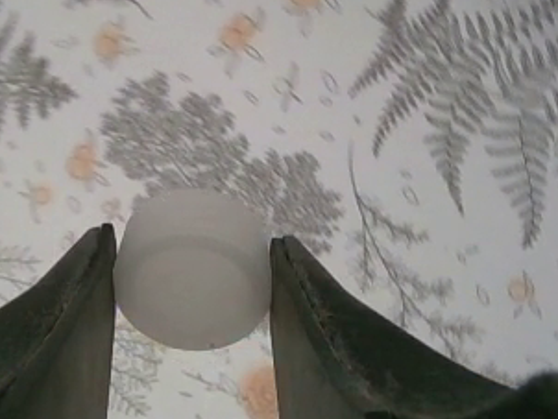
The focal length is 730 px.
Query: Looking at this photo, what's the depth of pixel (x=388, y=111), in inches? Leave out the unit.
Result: 12.5
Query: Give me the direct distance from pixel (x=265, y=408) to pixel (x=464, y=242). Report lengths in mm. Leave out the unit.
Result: 117
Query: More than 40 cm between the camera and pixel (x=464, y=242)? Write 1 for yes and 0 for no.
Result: 0
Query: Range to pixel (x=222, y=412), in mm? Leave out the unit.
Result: 345
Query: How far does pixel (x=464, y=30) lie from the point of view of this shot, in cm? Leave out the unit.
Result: 30.8
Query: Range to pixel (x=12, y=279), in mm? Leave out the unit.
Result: 355
